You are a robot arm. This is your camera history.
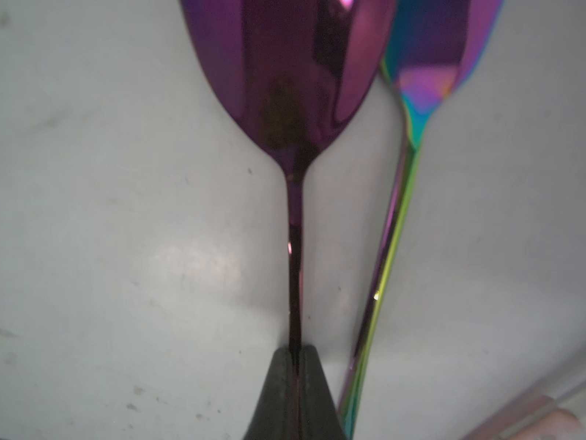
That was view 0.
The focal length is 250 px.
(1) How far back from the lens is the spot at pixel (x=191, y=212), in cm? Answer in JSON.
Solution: {"answer_cm": 7.5}
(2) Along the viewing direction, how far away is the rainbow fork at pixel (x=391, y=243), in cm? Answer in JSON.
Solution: {"answer_cm": 7.3}
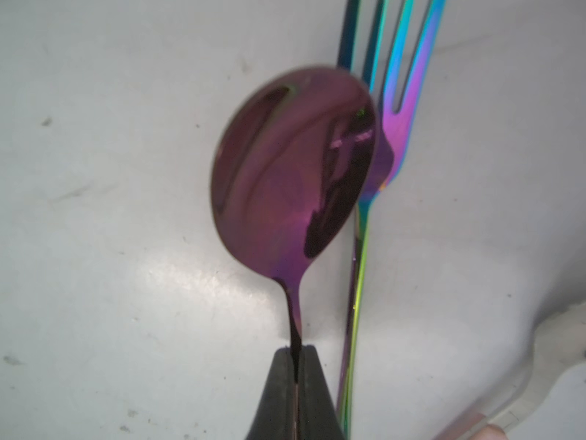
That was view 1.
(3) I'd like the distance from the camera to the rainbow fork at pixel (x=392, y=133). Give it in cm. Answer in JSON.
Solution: {"answer_cm": 7.3}
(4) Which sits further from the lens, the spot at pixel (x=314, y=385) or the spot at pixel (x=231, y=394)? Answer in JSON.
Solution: {"answer": "spot at pixel (x=231, y=394)"}
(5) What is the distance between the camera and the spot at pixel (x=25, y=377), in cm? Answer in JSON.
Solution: {"answer_cm": 11.5}
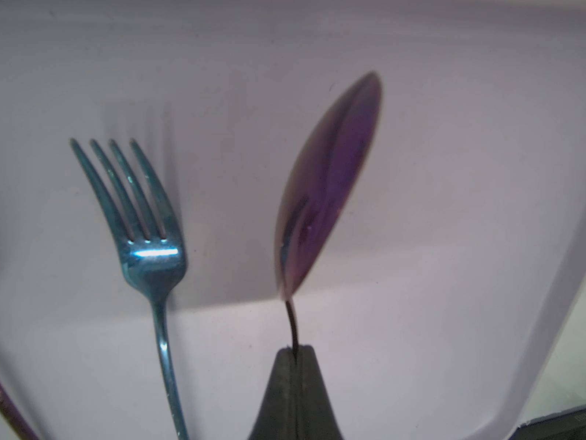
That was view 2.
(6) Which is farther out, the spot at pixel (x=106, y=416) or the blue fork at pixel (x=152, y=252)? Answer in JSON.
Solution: {"answer": "spot at pixel (x=106, y=416)"}
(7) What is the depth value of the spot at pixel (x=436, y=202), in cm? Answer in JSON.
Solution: {"answer_cm": 11.5}
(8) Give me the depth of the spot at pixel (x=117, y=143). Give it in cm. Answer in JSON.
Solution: {"answer_cm": 8.6}
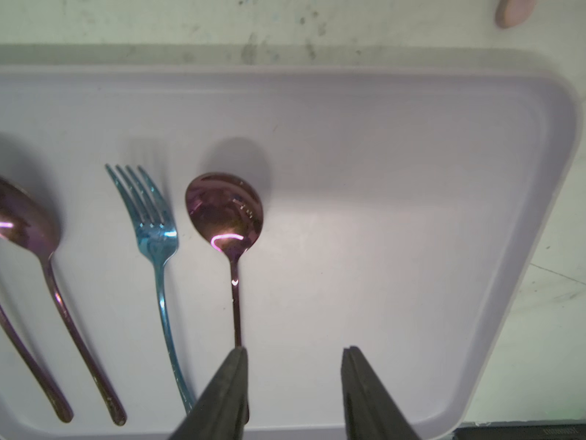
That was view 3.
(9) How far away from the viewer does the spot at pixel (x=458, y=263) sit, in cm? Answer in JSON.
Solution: {"answer_cm": 16.0}
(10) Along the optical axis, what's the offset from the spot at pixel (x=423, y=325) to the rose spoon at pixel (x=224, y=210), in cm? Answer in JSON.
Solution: {"answer_cm": -4.5}
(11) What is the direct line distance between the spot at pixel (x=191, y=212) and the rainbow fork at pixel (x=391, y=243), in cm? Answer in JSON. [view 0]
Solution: {"answer_cm": 6.0}
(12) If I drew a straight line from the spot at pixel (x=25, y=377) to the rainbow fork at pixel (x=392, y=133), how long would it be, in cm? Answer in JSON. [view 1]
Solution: {"answer_cm": 18.2}
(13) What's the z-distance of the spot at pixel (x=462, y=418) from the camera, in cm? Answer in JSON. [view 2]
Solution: {"answer_cm": 17.9}
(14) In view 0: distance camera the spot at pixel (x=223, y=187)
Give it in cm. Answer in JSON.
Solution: {"answer_cm": 7.1}
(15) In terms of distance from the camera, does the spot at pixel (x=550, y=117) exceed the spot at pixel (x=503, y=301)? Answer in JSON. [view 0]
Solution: {"answer": false}
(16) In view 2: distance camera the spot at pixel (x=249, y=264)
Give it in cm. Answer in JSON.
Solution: {"answer_cm": 11.0}
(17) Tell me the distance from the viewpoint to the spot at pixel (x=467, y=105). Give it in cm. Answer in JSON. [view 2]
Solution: {"answer_cm": 10.3}
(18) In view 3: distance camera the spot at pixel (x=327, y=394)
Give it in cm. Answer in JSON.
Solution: {"answer_cm": 20.1}
